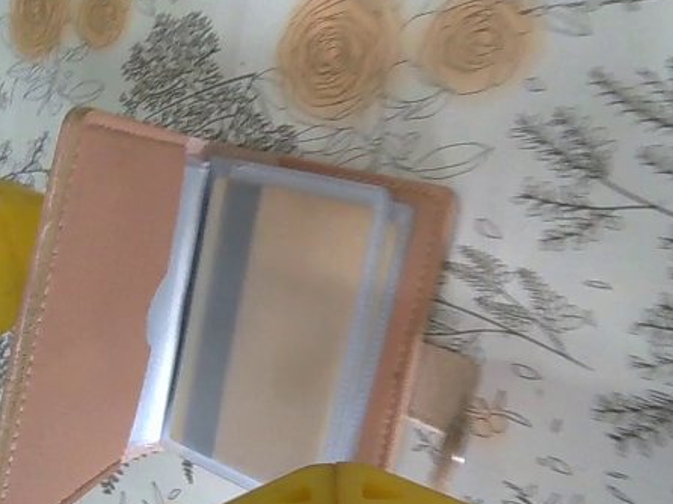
shallower of the surface at (169,415) and the surface at (420,356) = The surface at (420,356).
3D dist the surface at (547,421) to the surface at (420,356) = 0.036 m.
the surface at (547,421) depth (from camera) = 0.143 m.
the surface at (368,67) depth from viewpoint = 0.168 m.
the surface at (21,88) rearward offset from the surface at (172,314) = 0.057 m.
the surface at (352,384) range from camera = 0.168 m.
